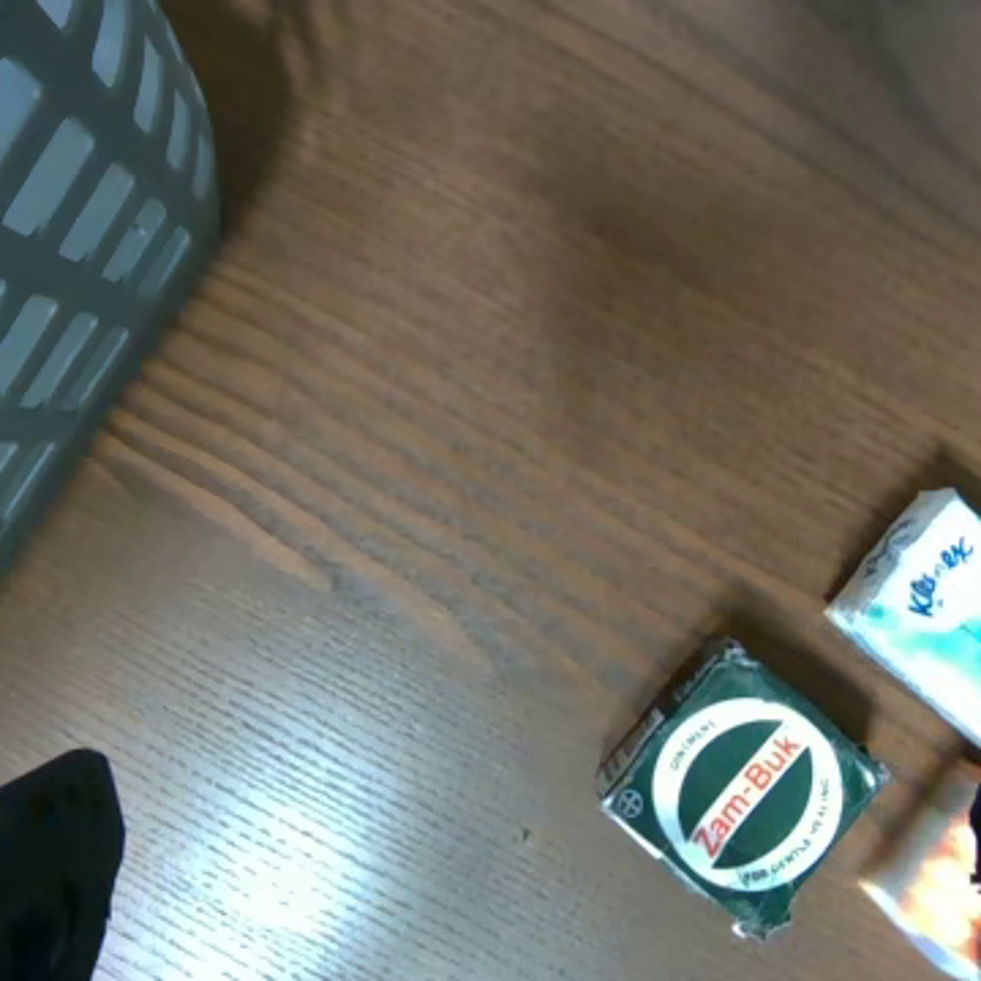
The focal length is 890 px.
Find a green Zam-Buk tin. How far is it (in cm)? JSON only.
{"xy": [737, 786], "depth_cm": 26.1}
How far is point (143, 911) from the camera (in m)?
0.281
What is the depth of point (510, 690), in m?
0.285
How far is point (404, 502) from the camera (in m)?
0.286
